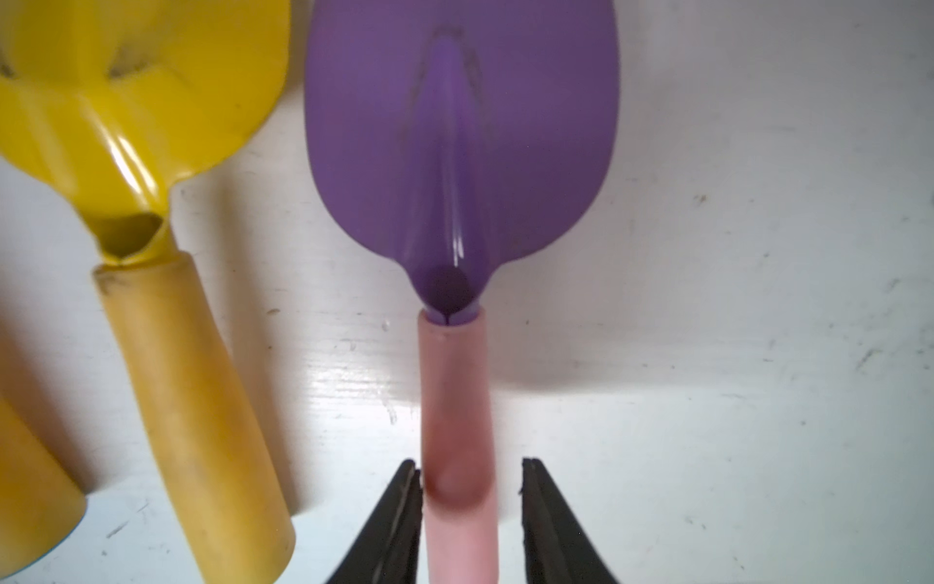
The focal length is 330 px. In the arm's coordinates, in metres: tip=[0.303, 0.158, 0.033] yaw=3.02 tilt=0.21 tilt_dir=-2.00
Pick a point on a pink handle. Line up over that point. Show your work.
Pink handle: at (458, 467)
Spot straight below the gripper: (469, 476)
Gap right in the picture ≈ -0.003 m
Gap up in the picture ≈ 0.011 m
Picture right, in the arm's axes = (cos(yaw), sin(yaw)) = (cos(3.02), sin(3.02)) = (-0.993, 0.121)
Picture up, in the arm's axes = (-sin(yaw), cos(yaw)) = (-0.121, -0.993)
Move = gap right × picture right + gap up × picture up = -0.003 × (-0.993, 0.121) + 0.011 × (-0.121, -0.993) = (0.002, -0.011) m
Goal = tip + move = (0.303, 0.158) + (0.002, -0.011) = (0.305, 0.147) m
Distance to move = √(0.002² + (-0.011)²) = 0.011 m
Lined up to begin with (within 0.02 m)? 0.011 < 0.02, so yes
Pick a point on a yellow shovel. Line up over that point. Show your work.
Yellow shovel: at (141, 88)
Spot straight below the gripper: (469, 476)
Gap right in the picture ≈ -0.064 m
Gap up in the picture ≈ 0.091 m
Picture right, in the arm's axes = (cos(yaw), sin(yaw)) = (cos(3.02), sin(3.02)) = (-0.993, 0.121)
Picture up, in the arm's axes = (-sin(yaw), cos(yaw)) = (-0.121, -0.993)
Move = gap right × picture right + gap up × picture up = -0.064 × (-0.993, 0.121) + 0.091 × (-0.121, -0.993) = (0.053, -0.098) m
Goal = tip + move = (0.303, 0.158) + (0.053, -0.098) = (0.356, 0.060) m
Distance to move = √(0.053² + (-0.098)²) = 0.111 m
Lined up to begin with (within 0.02 m)? 0.111 ≥ 0.02, so no
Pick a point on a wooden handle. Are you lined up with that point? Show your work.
Wooden handle: at (199, 420)
Spot straight below the gripper: (469, 476)
Gap right in the picture ≈ -0.068 m
Gap up in the picture ≈ 0.022 m
Picture right, in the arm's axes = (cos(yaw), sin(yaw)) = (cos(3.02), sin(3.02)) = (-0.993, 0.121)
Picture up, in the arm's axes = (-sin(yaw), cos(yaw)) = (-0.121, -0.993)
Move = gap right × picture right + gap up × picture up = -0.068 × (-0.993, 0.121) + 0.022 × (-0.121, -0.993) = (0.065, -0.030) m
Goal = tip + move = (0.303, 0.158) + (0.065, -0.030) = (0.368, 0.128) m
Distance to move = √(0.065² + (-0.030)²) = 0.072 m
Lined up (within 0.02 m)? 0.072 ≥ 0.02, so no
